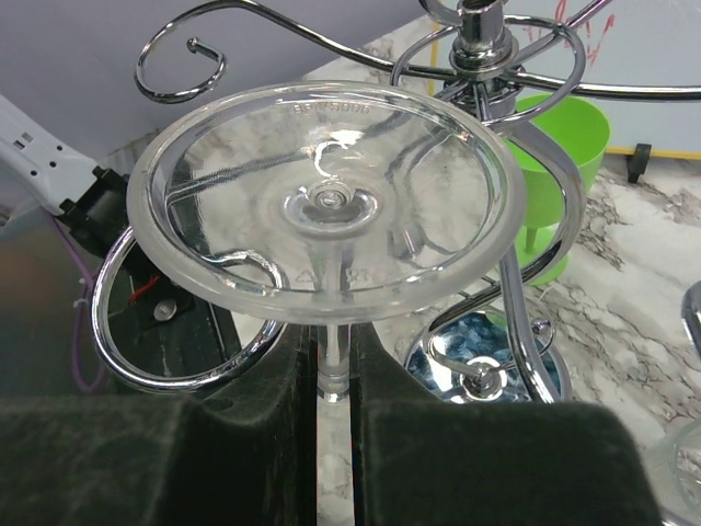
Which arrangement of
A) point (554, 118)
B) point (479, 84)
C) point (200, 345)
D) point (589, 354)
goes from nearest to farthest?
point (479, 84), point (554, 118), point (589, 354), point (200, 345)

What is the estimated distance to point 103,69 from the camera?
25.01 inches

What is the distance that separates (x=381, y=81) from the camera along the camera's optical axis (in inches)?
25.66

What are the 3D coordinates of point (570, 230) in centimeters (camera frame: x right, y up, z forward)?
(9.4, 1.5, 18.6)

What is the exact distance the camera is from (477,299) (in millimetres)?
248

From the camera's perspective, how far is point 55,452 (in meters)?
0.031

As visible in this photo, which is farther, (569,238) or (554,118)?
(554,118)

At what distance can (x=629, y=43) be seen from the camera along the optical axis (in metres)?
0.422

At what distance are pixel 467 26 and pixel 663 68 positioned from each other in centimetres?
42.4

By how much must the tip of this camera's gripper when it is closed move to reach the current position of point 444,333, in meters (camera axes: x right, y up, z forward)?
(0.089, -0.043, 0.248)

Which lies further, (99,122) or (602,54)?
(99,122)

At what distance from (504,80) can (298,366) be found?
10.3cm

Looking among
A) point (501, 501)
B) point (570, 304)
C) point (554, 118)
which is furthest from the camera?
point (570, 304)

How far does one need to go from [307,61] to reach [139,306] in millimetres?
504

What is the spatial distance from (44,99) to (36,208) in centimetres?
18.2

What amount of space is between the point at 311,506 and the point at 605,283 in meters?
0.404

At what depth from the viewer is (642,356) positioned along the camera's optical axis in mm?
368

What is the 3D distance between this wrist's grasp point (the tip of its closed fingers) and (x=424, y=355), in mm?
262

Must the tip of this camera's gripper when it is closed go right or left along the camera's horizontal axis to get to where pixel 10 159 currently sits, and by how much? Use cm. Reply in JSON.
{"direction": "left", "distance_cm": 32.0}

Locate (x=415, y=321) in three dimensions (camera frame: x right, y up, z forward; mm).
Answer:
(63, -56, 437)

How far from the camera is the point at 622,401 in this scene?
0.353 m

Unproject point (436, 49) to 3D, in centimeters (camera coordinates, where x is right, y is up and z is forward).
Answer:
(9.8, 25.6, 50.6)

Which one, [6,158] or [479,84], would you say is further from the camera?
[6,158]

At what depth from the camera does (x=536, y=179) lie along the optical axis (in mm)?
302

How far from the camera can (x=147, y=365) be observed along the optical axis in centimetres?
48.6

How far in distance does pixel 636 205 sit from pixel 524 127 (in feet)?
1.265

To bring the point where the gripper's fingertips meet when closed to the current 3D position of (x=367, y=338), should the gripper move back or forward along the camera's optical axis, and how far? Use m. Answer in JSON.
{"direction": "back", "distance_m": 0.036}
